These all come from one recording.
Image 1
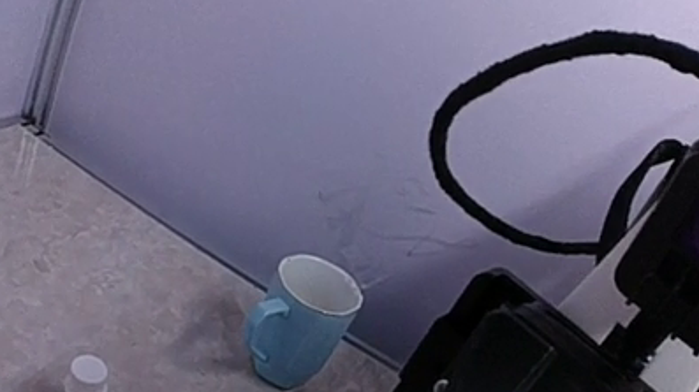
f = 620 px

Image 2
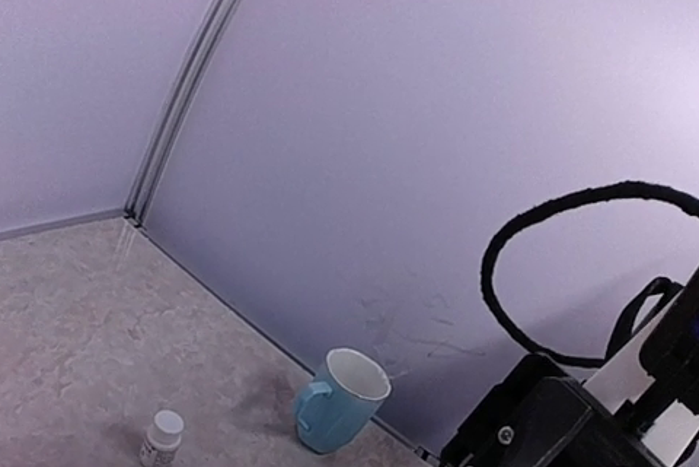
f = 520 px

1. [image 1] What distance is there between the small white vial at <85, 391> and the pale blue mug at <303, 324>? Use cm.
19.5 cm
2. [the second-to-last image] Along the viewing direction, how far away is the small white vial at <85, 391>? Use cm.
39.8 cm
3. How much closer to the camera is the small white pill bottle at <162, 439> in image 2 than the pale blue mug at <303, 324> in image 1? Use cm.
9.2 cm
